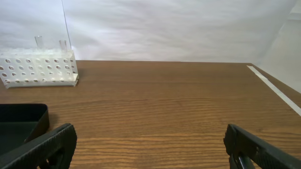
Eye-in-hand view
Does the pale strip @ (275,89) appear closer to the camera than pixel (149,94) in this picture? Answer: no
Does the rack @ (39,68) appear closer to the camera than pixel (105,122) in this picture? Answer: no
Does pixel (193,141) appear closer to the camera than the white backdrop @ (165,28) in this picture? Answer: yes
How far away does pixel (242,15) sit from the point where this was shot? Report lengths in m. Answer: Roughly 0.578 m.
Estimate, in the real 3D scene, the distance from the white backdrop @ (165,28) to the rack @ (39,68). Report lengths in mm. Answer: Around 422 mm.
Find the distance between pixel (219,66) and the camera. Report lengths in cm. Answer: 64.7 cm, roughly.
